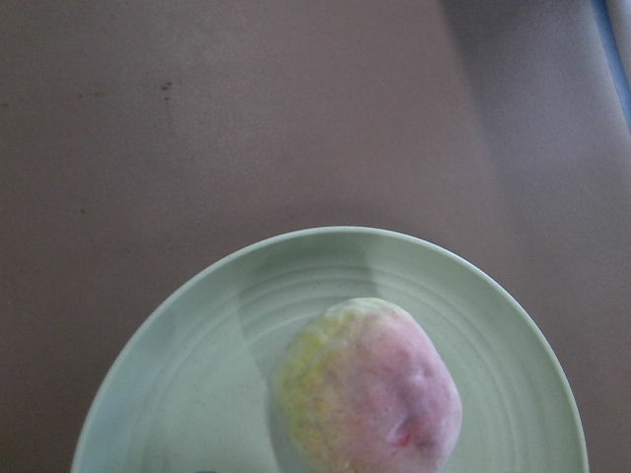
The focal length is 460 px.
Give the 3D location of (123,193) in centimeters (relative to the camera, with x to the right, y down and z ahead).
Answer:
(-9.4, -2.0, 22.2)

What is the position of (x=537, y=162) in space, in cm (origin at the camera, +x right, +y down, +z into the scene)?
(13.0, -4.3, 26.8)

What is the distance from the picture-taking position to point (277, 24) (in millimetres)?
250

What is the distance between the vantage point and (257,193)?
9.20 inches

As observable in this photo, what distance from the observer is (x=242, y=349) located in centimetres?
21.3

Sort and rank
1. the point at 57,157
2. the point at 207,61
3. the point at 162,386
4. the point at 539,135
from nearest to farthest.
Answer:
the point at 162,386 < the point at 57,157 < the point at 207,61 < the point at 539,135

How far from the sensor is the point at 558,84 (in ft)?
0.916

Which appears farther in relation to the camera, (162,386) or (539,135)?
(539,135)

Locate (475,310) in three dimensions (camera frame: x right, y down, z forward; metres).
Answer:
(0.078, 0.038, 0.225)

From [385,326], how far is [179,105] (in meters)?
0.153

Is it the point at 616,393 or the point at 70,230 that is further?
the point at 616,393

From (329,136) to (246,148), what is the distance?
4.5 cm

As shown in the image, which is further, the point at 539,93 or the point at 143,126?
the point at 539,93

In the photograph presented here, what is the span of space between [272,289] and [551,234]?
165mm

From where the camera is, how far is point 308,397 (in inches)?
6.32

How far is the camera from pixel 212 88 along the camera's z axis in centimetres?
23.8

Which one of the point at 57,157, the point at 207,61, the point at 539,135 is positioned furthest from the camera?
the point at 539,135

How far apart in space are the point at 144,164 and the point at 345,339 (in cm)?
13.5

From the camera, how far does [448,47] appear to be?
26.8cm

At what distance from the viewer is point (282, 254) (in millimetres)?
207

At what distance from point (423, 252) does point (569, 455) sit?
120 mm

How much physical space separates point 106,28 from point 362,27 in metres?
0.136

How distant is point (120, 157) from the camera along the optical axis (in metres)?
0.224
